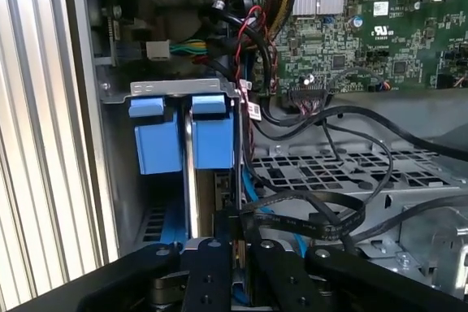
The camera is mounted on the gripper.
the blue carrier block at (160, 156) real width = 2cm
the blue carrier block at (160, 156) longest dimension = 4cm
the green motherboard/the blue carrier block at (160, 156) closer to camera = The blue carrier block
